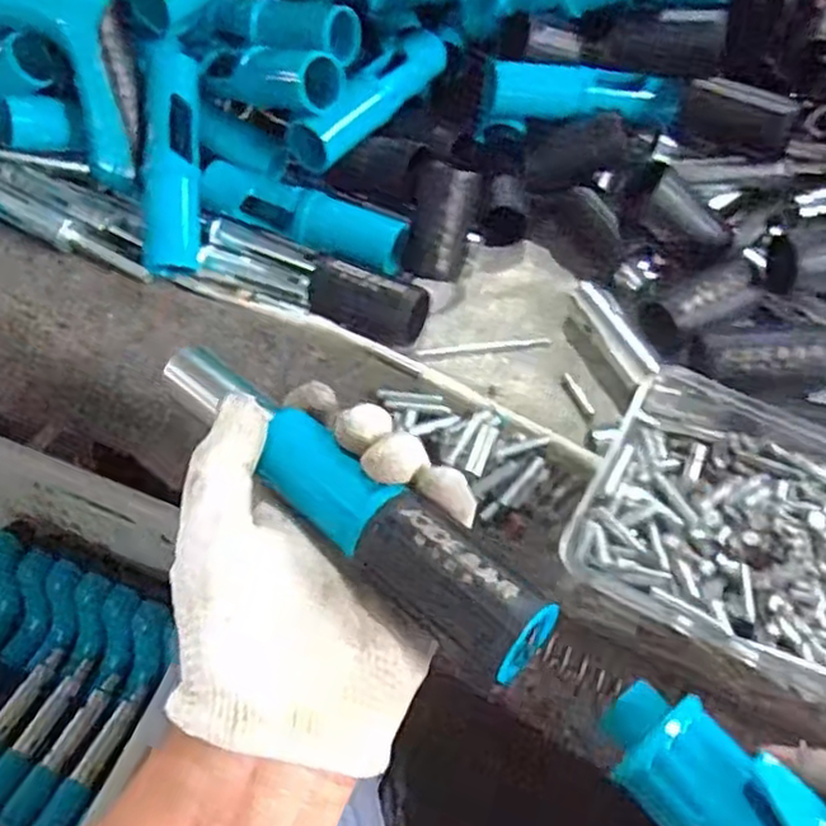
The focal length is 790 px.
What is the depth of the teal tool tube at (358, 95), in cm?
45.3
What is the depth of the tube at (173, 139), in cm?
43.3
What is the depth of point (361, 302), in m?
0.409
